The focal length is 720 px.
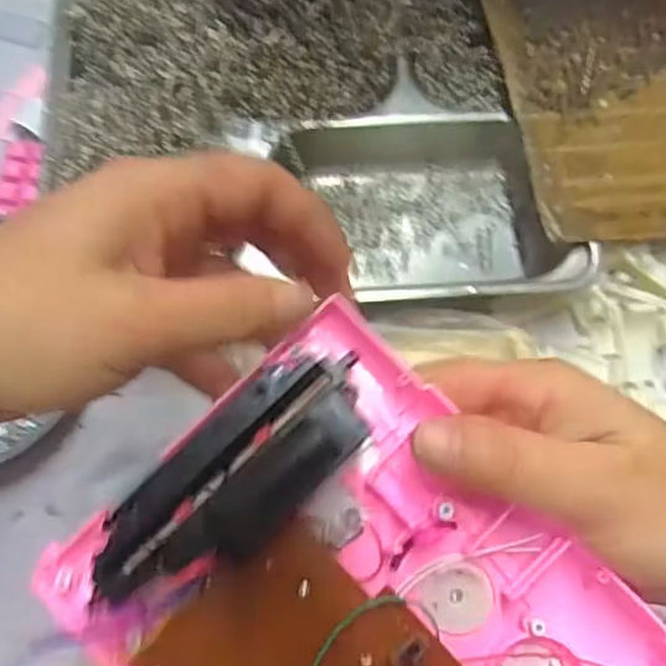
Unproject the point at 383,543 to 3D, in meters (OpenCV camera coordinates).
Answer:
(0.017, 0.069, 0.238)

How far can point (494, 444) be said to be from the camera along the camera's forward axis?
0.706 feet

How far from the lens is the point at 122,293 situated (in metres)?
0.191

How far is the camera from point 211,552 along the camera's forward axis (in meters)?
0.212

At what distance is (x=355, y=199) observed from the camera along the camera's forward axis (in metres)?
0.411

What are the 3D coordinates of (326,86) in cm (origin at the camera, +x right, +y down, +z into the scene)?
(-0.3, -13.2, 38.1)

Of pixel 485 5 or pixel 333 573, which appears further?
pixel 485 5

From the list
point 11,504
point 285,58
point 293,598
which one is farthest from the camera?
point 285,58

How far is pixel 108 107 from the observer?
361 millimetres

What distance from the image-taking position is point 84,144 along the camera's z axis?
35.4 centimetres

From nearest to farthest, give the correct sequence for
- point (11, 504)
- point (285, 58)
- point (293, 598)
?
1. point (293, 598)
2. point (11, 504)
3. point (285, 58)

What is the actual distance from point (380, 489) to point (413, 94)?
9.91 inches

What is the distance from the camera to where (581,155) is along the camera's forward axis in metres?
0.378

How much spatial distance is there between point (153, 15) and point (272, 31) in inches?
2.56

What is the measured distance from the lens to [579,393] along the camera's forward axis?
9.22 inches

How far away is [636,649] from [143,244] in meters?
0.198

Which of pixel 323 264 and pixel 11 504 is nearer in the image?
pixel 323 264

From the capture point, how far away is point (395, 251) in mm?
400

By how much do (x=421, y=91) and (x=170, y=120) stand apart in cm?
14.2

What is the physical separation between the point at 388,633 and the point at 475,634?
0.103 ft

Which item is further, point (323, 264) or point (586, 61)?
point (586, 61)

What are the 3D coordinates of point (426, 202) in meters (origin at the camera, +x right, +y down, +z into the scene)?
(0.053, -0.075, 0.412)

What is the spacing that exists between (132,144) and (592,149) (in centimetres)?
23.8
